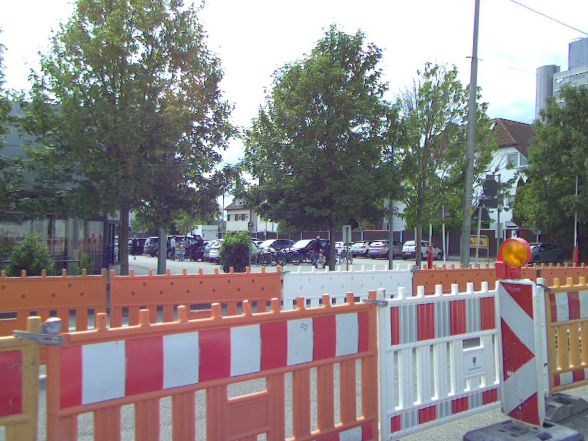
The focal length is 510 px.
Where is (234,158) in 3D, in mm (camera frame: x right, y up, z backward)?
(-1838, 1807, -15343)

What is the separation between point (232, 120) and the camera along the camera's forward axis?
14955mm

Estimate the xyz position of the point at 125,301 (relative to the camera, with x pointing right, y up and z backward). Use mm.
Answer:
(-1914, -880, -5533)

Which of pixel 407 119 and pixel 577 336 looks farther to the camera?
pixel 407 119

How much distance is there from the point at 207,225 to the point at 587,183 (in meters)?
50.0

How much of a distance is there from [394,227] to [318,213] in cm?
3310

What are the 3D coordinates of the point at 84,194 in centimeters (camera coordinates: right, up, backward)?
(-566, 69, -1311)

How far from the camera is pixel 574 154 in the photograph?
30706 millimetres

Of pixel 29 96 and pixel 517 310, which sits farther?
pixel 29 96

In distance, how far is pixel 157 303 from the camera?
5.73 metres

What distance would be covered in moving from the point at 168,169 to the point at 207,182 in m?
1.12

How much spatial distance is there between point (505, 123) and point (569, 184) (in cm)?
1344

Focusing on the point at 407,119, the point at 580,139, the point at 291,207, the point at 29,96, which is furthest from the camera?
the point at 580,139

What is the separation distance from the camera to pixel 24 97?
47.0ft

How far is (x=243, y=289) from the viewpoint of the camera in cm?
626

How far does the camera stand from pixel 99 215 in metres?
20.7

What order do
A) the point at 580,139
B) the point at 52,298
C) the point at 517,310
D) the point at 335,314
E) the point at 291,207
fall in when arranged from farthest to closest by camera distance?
the point at 580,139
the point at 291,207
the point at 335,314
the point at 52,298
the point at 517,310

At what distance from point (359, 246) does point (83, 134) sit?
35722mm

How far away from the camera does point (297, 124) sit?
52.8ft

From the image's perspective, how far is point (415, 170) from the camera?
1977cm

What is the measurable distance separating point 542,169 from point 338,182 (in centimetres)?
2224

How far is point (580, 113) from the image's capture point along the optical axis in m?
32.2

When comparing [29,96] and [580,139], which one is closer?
[29,96]
